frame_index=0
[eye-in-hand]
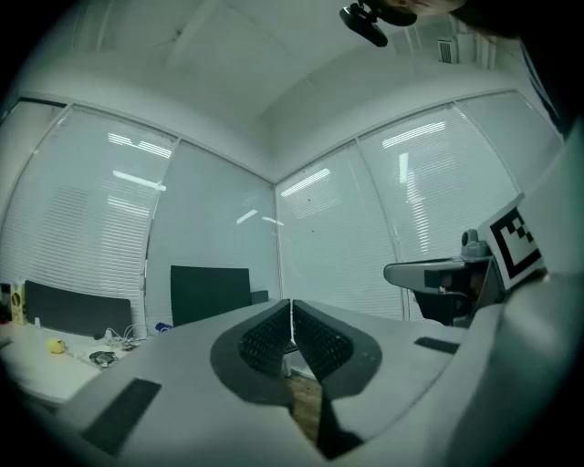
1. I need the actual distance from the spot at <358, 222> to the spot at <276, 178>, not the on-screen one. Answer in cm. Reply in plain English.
The spot at <358, 222> and the spot at <276, 178> are 129 centimetres apart.
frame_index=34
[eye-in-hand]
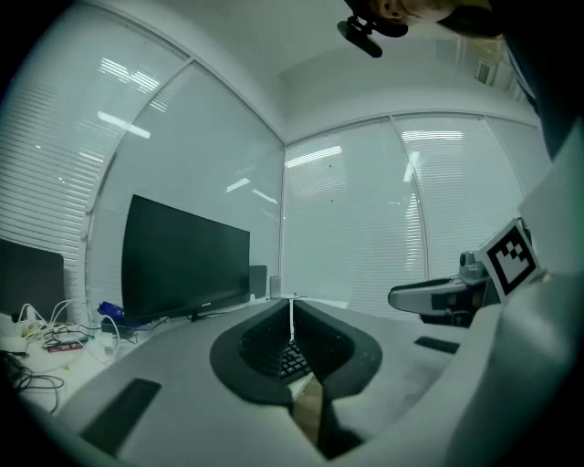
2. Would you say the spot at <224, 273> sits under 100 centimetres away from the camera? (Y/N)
Y
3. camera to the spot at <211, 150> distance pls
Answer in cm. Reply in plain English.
From the look of it, the spot at <211, 150> is 71 centimetres from the camera.
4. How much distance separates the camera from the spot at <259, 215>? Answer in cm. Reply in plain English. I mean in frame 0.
From the look of it, the spot at <259, 215> is 156 centimetres from the camera.
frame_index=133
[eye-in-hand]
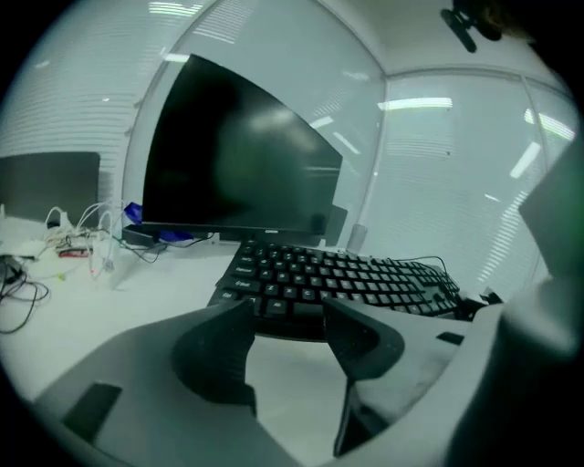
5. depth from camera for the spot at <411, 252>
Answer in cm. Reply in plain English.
From the lens, the spot at <411, 252> is about 66 centimetres away.
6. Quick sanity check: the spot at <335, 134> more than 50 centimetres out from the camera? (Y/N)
Y
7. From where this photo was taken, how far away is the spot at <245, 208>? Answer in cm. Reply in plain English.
The z-distance from the camera to the spot at <245, 208> is 32 centimetres.
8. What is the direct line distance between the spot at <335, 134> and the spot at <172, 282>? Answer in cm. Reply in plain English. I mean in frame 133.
Between the spot at <335, 134> and the spot at <172, 282>, the distance is 89 centimetres.
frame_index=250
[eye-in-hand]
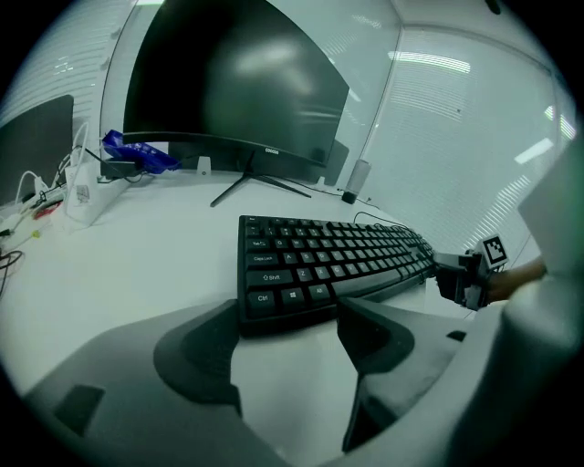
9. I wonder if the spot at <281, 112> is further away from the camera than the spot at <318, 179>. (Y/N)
N
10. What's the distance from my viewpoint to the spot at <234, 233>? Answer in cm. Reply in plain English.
From where the picture was taken, the spot at <234, 233> is about 19 centimetres away.
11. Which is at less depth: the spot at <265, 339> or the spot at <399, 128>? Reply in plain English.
Of the spot at <265, 339> and the spot at <399, 128>, the one in front from the camera's view is the spot at <265, 339>.
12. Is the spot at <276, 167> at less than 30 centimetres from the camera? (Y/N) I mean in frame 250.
N
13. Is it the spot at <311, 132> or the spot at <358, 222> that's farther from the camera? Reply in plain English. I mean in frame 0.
Between the spot at <311, 132> and the spot at <358, 222>, the one lying at greater depth is the spot at <311, 132>.
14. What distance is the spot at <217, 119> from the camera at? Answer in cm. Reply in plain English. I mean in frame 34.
The distance from the camera to the spot at <217, 119> comes out to 72 centimetres.
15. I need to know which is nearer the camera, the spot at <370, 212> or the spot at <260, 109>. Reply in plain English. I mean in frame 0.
In the comparison between the spot at <370, 212> and the spot at <260, 109>, the closer to the camera is the spot at <370, 212>.
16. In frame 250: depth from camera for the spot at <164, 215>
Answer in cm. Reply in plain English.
Measured from the camera, the spot at <164, 215> is 17 centimetres away.
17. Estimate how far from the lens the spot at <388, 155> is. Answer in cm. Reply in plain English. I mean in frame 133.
The spot at <388, 155> appears at a camera distance of 80 centimetres.
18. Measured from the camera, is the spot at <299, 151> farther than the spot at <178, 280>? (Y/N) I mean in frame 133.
Y
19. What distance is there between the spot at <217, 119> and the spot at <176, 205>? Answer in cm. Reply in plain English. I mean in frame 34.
The real-world distance between the spot at <217, 119> and the spot at <176, 205> is approximately 68 centimetres.
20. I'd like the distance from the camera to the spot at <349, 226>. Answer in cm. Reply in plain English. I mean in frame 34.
From the look of it, the spot at <349, 226> is 101 centimetres from the camera.
